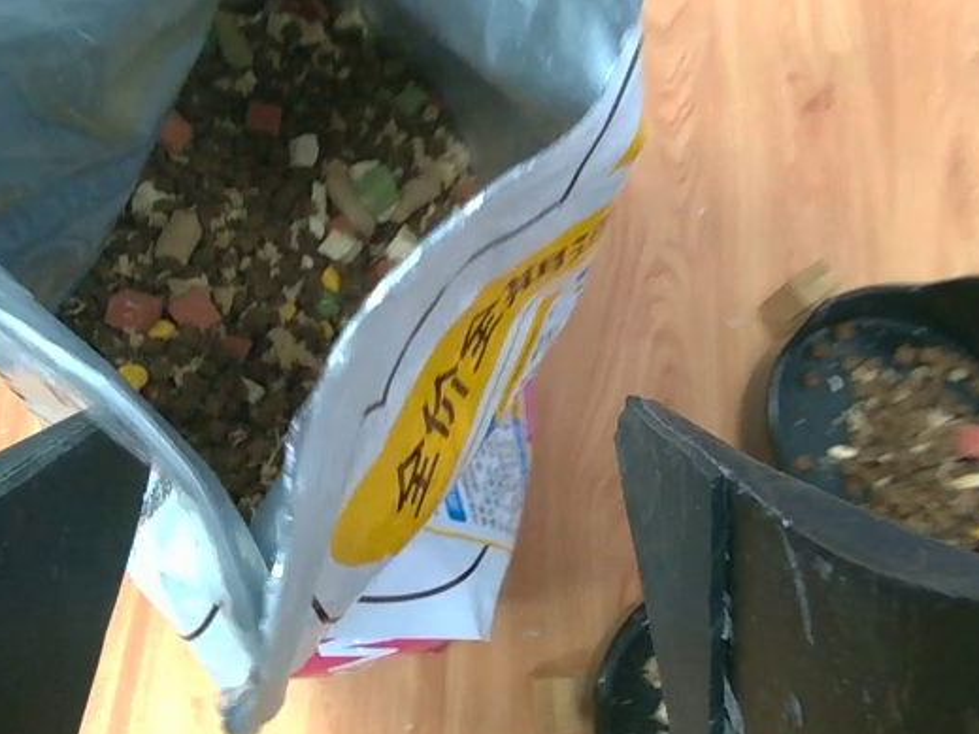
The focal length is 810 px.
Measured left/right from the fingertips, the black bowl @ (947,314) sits 25.0 cm to the right.
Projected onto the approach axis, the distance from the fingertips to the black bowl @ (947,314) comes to 15.6 cm.
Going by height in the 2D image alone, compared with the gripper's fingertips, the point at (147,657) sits lower.
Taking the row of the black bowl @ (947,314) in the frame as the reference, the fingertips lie below it.
